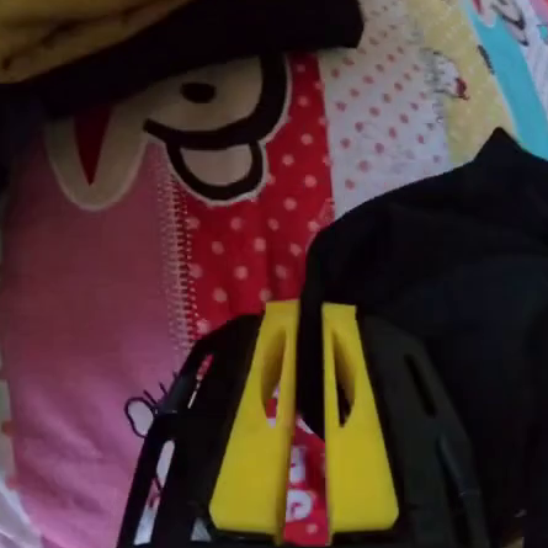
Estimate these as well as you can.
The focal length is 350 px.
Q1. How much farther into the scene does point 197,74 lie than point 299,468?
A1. around 45 millimeters

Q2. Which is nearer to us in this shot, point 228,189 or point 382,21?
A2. point 228,189

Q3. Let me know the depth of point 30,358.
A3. around 165 millimeters

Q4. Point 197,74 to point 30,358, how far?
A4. around 208 millimeters

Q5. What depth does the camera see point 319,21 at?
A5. around 209 millimeters

